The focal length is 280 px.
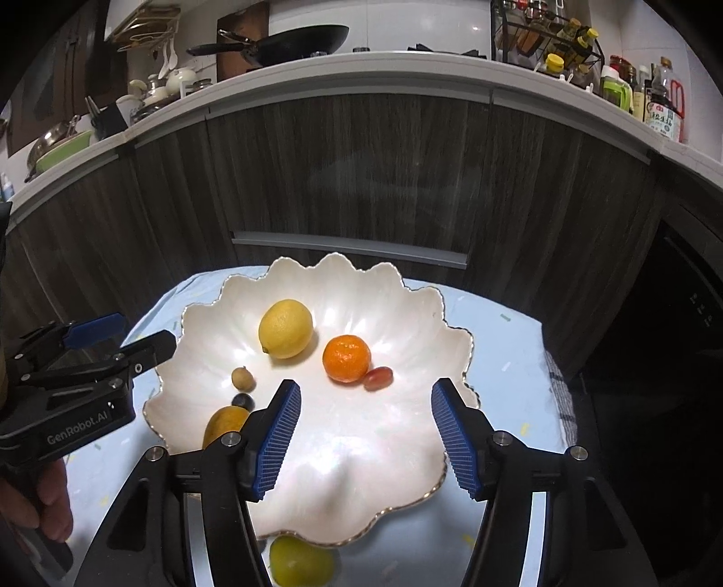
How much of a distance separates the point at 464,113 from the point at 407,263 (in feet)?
1.078

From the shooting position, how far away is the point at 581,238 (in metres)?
0.422

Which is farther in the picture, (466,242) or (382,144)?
(466,242)

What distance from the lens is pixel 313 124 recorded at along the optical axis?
0.430 metres

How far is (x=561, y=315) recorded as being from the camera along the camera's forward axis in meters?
0.553

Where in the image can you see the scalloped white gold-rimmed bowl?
[217,298]

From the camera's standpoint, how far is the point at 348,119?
1.351ft

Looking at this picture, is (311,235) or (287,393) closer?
(287,393)

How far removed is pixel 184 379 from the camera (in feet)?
0.729

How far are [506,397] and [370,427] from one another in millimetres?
136

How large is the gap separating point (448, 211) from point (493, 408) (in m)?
0.378

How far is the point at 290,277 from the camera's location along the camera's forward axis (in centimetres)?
31.1

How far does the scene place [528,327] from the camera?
0.969ft

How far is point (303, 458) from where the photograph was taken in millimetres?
206

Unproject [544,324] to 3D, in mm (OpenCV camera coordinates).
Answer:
(437, 32, 584)

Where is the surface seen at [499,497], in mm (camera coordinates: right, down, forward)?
(33, 46, 52)

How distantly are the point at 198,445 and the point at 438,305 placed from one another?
24.9 cm

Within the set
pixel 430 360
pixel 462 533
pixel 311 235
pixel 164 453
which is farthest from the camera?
pixel 311 235
